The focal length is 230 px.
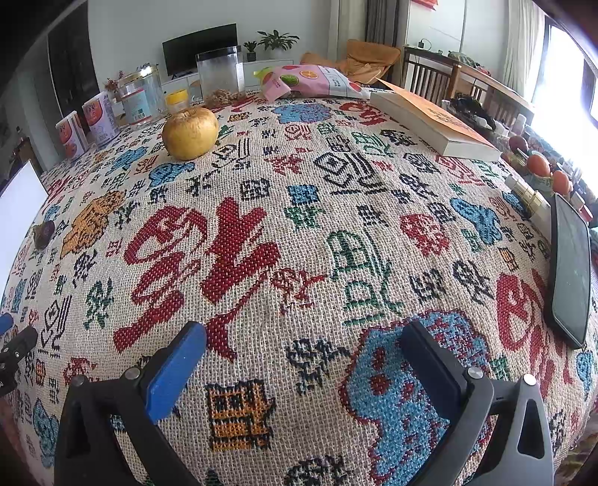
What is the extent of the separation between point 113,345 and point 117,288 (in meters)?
0.04

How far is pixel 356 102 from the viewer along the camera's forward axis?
13.22 inches

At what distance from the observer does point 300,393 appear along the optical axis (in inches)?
3.68

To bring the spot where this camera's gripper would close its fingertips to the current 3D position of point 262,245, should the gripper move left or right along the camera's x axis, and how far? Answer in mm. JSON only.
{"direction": "left", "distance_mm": 26}

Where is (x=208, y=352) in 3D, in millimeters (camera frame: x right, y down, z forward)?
(-48, 49, 104)

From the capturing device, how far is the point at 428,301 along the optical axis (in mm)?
119

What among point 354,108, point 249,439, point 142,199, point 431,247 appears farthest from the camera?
point 354,108

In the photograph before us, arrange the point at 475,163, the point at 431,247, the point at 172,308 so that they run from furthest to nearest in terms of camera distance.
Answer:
the point at 475,163 → the point at 431,247 → the point at 172,308

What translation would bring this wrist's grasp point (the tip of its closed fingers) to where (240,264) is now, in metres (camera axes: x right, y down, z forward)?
(-0.038, -0.032, 0.006)

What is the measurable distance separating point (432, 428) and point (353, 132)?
286 mm

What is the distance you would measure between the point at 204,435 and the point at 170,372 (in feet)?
0.14

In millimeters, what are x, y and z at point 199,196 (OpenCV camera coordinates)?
(-87, -51, 175)

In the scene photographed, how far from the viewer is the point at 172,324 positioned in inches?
4.40

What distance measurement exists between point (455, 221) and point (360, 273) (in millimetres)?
104

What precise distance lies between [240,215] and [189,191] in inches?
2.40

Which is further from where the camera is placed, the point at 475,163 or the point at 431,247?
the point at 475,163

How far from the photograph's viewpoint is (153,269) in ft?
0.44

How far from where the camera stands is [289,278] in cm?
13.0

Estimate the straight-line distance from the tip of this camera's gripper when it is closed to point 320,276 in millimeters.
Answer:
27

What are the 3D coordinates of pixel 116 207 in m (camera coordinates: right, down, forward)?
(-0.192, -0.051, 0.176)

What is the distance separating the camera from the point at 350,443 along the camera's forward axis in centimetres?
7.8

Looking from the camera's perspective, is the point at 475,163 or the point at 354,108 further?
the point at 354,108

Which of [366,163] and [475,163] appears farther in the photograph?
[475,163]

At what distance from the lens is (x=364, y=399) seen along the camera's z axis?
0.09 meters

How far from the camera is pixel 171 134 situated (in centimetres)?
18.1

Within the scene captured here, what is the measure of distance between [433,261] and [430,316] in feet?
0.13

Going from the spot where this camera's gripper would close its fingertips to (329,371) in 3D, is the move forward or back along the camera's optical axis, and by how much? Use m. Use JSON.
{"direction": "back", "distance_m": 0.030}
